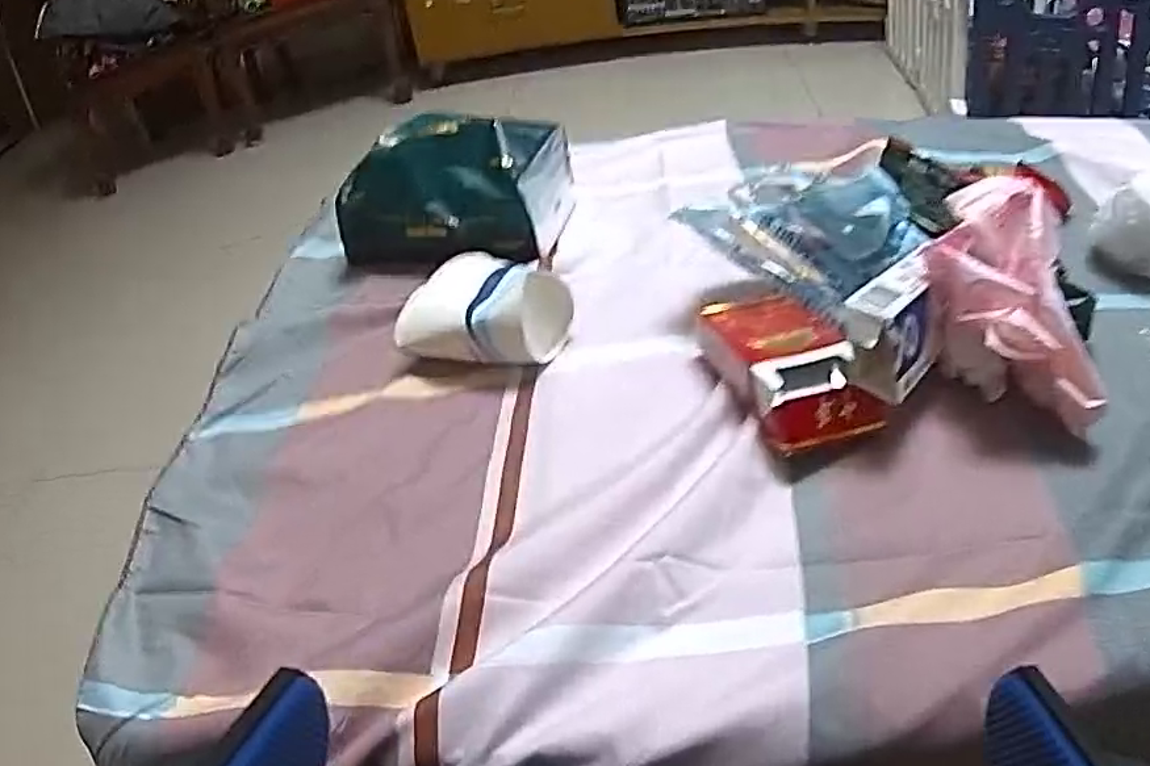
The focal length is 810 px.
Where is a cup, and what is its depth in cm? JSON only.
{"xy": [492, 313], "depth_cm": 45.8}
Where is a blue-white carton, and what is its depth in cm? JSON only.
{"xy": [904, 319], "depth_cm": 37.6}
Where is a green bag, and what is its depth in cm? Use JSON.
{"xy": [448, 189], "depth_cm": 54.5}
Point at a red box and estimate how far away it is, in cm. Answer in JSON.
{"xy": [799, 375], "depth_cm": 39.3}
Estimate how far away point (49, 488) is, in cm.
125.0
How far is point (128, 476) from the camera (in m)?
1.243
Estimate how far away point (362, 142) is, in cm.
210.6
